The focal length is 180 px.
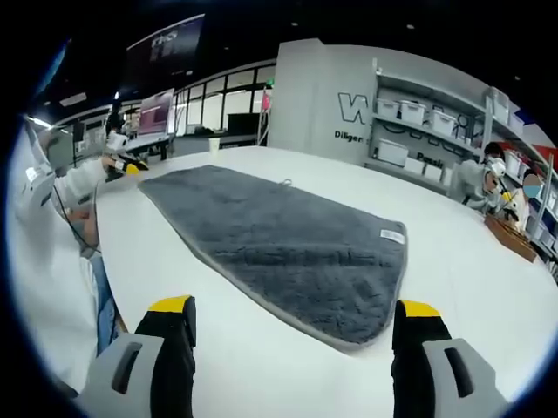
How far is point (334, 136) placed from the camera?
259.2cm

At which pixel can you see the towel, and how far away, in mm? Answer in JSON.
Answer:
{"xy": [279, 244], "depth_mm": 258}

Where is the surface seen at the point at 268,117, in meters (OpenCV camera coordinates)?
(-0.330, -1.623, 2.705)

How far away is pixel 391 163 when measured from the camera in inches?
78.91

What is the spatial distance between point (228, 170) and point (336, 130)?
242.5 cm

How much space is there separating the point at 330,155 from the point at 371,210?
8.282ft

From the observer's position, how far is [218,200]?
14.95 inches

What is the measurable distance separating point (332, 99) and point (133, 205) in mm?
2881

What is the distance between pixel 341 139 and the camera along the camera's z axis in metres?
2.564

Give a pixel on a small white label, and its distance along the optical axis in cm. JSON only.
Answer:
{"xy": [393, 236], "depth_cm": 32.0}

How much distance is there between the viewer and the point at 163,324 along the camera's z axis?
68 mm

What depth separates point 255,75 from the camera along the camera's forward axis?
3.228 m

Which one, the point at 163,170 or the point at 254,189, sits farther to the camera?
the point at 163,170

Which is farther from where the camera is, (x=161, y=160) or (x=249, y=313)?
(x=161, y=160)

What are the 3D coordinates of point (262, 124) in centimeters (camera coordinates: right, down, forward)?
(-43.9, -154.1, 279.8)

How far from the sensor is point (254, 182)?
0.514 meters

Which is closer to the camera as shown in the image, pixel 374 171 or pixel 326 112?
pixel 374 171

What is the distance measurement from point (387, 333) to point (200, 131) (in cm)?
332.4

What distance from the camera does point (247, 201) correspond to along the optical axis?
1.276ft
